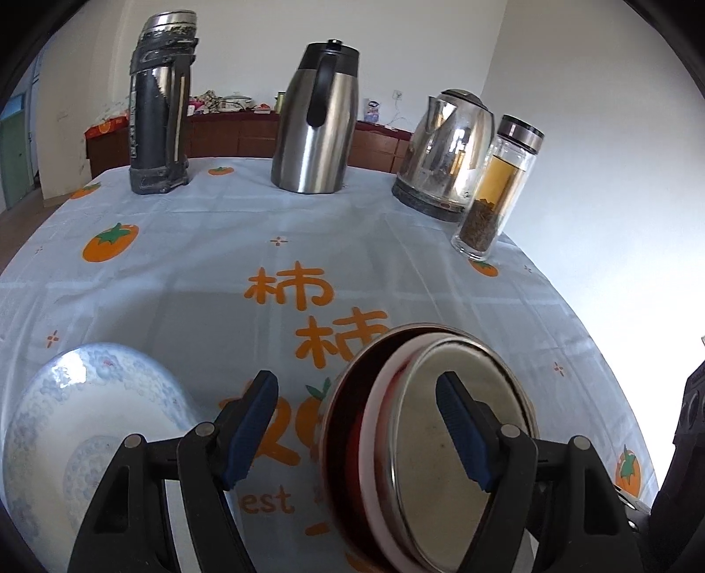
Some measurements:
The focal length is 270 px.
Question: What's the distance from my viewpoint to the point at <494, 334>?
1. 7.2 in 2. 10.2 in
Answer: 2.

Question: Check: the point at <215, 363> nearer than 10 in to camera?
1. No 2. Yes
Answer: 2.

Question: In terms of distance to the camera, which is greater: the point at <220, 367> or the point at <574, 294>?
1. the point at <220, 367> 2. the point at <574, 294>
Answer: 2.

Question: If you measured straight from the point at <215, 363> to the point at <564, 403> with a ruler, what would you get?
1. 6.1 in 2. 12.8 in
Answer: 2.

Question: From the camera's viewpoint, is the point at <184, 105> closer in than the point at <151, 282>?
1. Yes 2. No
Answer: 2.

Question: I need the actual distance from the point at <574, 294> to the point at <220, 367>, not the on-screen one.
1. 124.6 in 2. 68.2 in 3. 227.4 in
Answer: 2.

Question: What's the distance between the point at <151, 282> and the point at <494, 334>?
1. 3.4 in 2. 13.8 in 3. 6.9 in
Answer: 2.

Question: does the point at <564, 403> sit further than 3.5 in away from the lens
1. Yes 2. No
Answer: 1.

